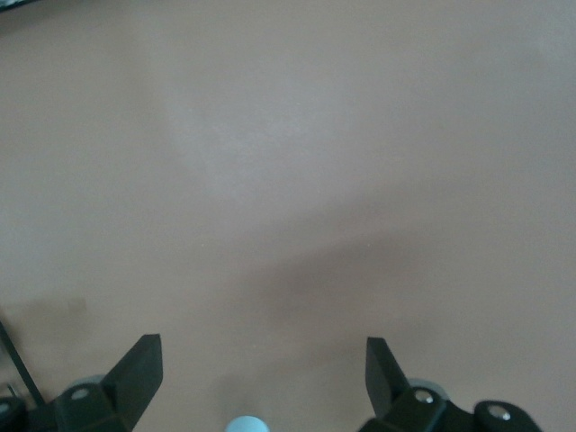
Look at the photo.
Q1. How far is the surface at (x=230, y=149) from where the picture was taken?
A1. 54.4 centimetres

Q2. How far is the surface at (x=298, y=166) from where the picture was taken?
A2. 54.8 centimetres

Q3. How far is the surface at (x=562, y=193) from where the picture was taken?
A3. 55.3 centimetres

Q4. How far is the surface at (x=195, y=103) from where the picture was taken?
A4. 53.5 centimetres

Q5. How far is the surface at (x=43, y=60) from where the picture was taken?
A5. 52.7 centimetres

